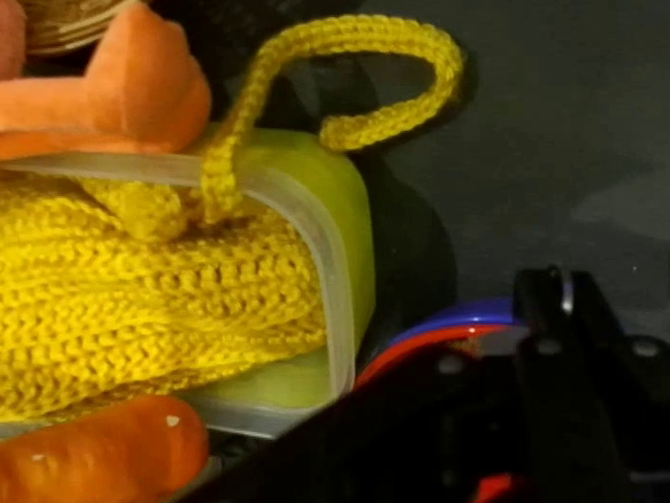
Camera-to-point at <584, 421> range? approximately 9.5 cm
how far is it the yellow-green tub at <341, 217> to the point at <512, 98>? approximately 7.7 cm
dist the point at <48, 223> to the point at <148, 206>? approximately 4.9 cm
